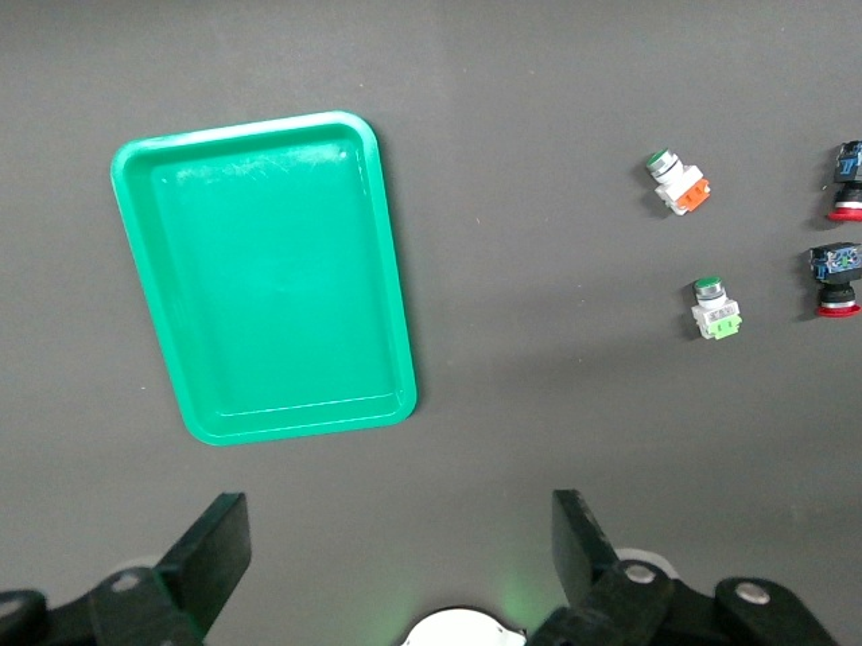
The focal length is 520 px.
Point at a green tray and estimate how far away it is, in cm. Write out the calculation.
Position in the image: (259, 229)
Opposite edges: (239, 125), (288, 436)
Span in the image = √((288 − 239)² + (436 − 125)²) = 315 px
Real span ≈ 33.1 cm
Depth = focal length × real span ÷ span in the image = 520 × 33.1 ÷ 315 = 54.6 cm
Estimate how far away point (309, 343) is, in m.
0.585
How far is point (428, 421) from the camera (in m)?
0.616
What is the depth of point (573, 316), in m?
0.580
